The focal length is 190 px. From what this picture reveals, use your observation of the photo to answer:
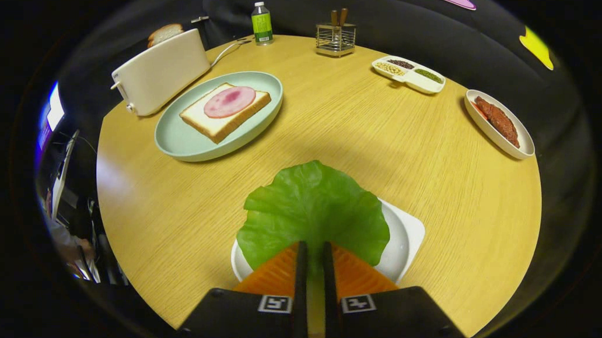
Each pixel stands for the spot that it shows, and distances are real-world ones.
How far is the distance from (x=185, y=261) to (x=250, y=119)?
21.1 centimetres

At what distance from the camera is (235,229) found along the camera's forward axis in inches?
6.54

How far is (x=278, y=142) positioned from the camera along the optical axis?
0.229m

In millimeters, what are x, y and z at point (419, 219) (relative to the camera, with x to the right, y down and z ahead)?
(113, 57, 152)

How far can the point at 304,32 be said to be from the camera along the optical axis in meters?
0.554

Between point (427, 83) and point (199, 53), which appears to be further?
point (199, 53)

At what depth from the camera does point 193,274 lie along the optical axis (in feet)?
0.450

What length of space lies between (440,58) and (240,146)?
57.9cm

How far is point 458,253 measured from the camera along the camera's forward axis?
0.120m

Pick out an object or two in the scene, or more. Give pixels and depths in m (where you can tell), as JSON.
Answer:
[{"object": "green-labelled bottle", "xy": [261, 23]}, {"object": "white tray", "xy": [406, 234], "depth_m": 0.135}, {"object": "oval dish", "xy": [499, 122]}, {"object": "pale green plate", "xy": [184, 141], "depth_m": 0.229}, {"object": "wire holder", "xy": [335, 37]}, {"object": "round pink ham slice", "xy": [228, 101], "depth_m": 0.237}]

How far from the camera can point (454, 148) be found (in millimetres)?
197

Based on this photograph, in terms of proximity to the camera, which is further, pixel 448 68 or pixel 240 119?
pixel 448 68

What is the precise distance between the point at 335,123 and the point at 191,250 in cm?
24.2

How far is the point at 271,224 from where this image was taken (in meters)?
0.147

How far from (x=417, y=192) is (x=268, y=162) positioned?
0.166 metres

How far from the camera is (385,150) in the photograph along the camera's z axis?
0.683 feet

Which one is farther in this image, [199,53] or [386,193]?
[199,53]

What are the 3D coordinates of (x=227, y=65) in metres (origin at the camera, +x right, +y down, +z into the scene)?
(-0.199, -0.307, 0.402)
